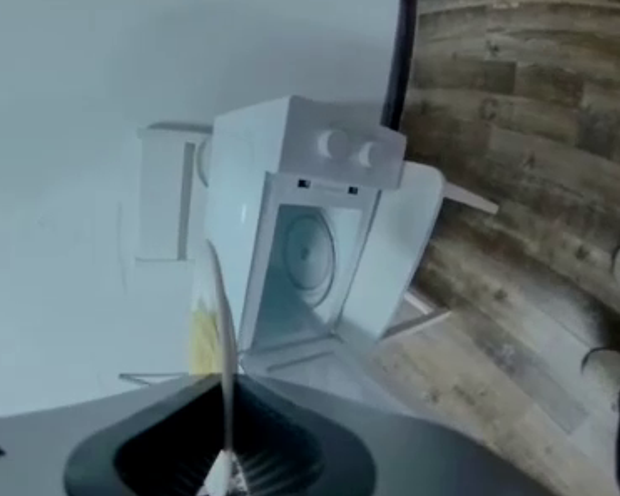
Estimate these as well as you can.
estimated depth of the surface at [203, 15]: 0.404 meters
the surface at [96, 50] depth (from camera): 0.307 meters
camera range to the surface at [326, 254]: 0.543 meters
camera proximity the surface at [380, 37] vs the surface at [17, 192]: the surface at [17, 192]
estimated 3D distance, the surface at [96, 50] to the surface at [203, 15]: 0.249 meters
